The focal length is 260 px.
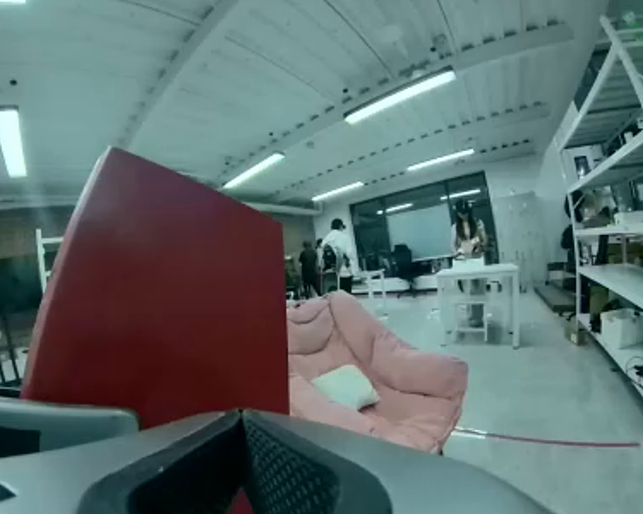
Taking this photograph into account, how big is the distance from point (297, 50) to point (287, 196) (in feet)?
10.778

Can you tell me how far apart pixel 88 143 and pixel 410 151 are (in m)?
5.018

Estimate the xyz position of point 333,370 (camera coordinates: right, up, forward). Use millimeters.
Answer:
(65, -469, 1030)

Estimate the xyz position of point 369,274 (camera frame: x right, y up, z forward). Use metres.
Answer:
(0.759, -0.274, 4.169)

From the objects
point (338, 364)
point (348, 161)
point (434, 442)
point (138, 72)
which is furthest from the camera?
point (348, 161)

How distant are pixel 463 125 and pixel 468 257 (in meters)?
2.368

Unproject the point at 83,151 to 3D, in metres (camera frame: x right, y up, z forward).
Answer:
(-2.736, 1.413, 2.182)

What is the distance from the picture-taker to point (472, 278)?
8.434 feet

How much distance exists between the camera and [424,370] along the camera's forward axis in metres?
0.962

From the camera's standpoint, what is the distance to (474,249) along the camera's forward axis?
10.529 feet

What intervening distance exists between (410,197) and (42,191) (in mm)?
6724

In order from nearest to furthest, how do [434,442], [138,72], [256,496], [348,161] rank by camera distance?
[256,496] → [434,442] → [138,72] → [348,161]

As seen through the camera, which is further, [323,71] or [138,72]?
[323,71]

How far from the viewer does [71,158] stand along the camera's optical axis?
2.167m

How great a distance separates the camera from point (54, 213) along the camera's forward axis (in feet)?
8.292

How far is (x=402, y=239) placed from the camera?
18.683ft

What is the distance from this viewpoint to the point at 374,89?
2861mm

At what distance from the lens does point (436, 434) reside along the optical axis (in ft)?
2.405

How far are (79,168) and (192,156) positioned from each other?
63.52 inches

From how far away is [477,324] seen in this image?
289.5 cm

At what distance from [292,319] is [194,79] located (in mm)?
2377

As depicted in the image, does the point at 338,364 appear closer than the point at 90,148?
Yes

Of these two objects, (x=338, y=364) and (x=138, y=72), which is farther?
(x=138, y=72)
